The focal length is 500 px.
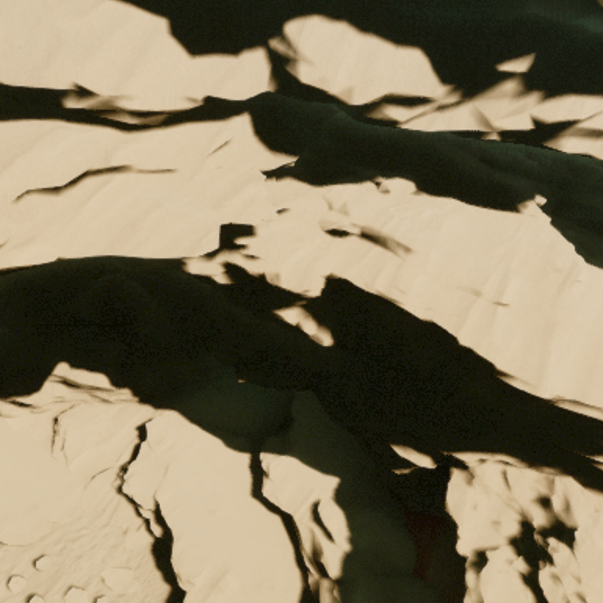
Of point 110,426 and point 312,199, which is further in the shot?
point 110,426

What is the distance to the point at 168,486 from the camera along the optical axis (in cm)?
1673

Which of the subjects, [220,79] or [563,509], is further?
[563,509]

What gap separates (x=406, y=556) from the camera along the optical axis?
1470cm

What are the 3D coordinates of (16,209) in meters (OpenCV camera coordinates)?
(-5.00, -1.60, 8.43)

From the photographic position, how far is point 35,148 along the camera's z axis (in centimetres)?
868

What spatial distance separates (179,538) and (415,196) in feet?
39.9

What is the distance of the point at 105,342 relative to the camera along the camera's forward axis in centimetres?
1837

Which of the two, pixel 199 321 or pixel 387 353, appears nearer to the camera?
pixel 387 353

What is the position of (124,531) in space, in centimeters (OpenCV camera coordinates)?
(-605, 784, 1632)

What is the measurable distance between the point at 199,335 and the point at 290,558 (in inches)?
296

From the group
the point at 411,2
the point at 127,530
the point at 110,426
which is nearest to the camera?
the point at 411,2

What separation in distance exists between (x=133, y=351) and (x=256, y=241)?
33.3 ft

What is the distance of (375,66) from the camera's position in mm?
9816

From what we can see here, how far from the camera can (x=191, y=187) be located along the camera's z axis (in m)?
9.90

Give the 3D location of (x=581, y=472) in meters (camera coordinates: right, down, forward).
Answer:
(6.85, 4.25, 12.83)

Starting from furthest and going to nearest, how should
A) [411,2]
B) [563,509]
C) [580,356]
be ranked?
[563,509], [580,356], [411,2]

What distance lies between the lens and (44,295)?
1519 centimetres

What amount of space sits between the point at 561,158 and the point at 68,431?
1956 cm

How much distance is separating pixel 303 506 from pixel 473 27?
13.9m

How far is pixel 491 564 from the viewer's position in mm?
11601

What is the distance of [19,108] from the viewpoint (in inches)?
367

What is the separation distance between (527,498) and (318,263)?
26.3ft
